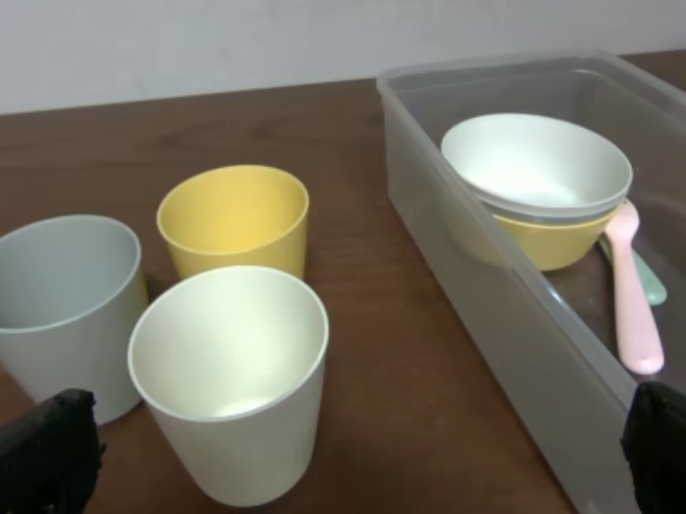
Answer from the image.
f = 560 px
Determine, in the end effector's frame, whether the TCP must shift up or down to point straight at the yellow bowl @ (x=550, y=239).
Down

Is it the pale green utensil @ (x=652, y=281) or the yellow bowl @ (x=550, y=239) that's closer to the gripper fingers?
The yellow bowl

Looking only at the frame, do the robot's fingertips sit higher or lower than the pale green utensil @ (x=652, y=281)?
Lower

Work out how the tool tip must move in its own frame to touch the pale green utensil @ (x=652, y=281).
Right by 18.8 cm, then down by 11.3 cm, then forward by 22.0 cm

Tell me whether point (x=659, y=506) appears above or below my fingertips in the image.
Below

